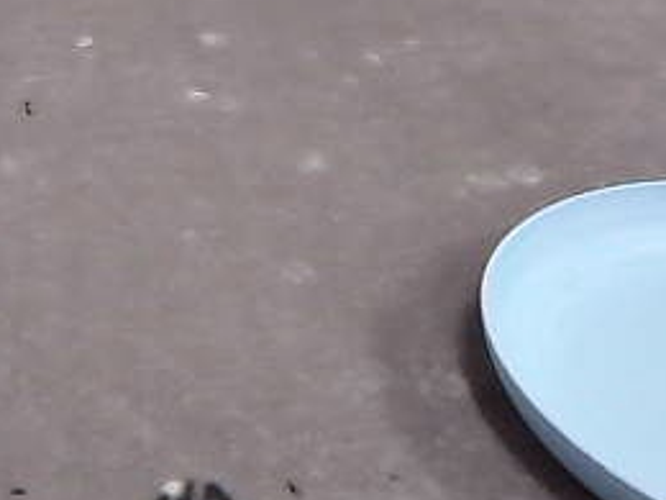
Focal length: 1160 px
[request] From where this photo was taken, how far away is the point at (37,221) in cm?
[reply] 42.0 cm
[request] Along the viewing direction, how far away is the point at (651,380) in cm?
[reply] 36.3 cm
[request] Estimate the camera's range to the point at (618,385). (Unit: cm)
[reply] 35.9 cm
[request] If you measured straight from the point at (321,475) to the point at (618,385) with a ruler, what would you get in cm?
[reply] 9.9 cm
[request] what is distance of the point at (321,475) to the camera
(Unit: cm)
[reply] 31.7 cm
